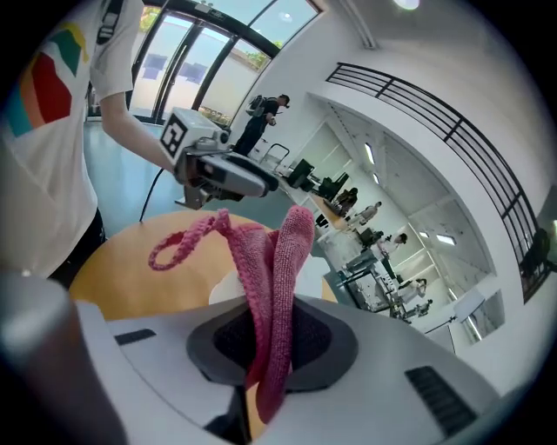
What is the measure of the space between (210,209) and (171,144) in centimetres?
159.9

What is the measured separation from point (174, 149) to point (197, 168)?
0.164 ft

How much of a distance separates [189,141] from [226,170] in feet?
0.259

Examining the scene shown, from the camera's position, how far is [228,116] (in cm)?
261.4

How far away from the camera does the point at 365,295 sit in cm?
220.8

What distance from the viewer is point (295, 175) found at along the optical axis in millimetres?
4706

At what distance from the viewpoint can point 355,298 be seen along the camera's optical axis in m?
2.174

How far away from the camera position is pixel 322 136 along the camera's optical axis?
4.068 m

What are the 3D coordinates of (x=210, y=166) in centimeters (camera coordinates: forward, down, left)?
(15.9, -8.6, 9.1)

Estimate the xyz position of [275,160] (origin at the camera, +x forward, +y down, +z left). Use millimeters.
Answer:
(2981, -1674, 24)

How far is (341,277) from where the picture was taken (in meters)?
2.412

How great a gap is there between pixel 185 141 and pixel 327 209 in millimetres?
2991

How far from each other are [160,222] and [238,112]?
141.75 inches

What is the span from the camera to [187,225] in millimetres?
410

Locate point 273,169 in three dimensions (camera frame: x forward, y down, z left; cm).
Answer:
(316.5, -152.8, 6.9)

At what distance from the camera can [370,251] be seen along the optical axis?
2690 mm

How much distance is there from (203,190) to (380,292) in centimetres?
278.2

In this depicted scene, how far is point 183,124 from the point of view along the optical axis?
0.441 ft
